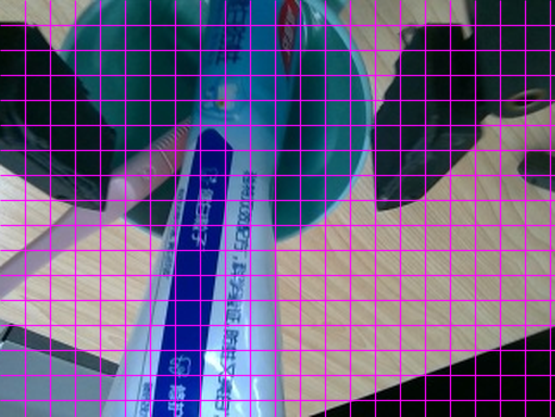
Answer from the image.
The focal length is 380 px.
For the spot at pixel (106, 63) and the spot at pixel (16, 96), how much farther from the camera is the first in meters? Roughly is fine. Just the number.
0.06

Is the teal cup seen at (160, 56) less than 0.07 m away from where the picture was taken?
no

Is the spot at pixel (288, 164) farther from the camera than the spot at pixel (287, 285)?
no

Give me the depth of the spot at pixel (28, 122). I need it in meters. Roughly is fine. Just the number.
0.06

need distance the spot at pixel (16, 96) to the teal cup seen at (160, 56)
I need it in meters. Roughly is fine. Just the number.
0.11

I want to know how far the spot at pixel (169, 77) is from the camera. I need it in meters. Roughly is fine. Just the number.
0.16

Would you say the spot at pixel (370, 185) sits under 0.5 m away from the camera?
yes

